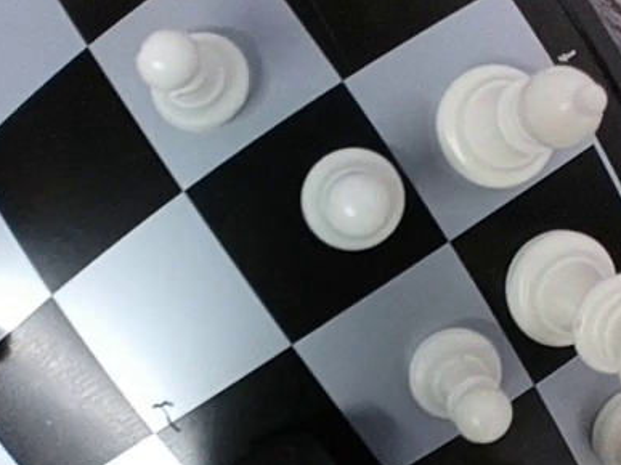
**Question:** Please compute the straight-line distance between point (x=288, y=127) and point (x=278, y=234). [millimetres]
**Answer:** Close to 17 millimetres.

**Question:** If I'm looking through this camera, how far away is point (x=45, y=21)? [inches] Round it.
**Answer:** I'd say 3 inches.

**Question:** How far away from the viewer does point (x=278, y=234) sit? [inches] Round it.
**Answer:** Close to 4 inches.

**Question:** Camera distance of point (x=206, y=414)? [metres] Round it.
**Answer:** It's roughly 0.09 metres from the lens.

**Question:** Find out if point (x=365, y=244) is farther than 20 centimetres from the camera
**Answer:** no

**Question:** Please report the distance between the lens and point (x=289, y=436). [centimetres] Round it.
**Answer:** Roughly 9 centimetres from the viewpoint.

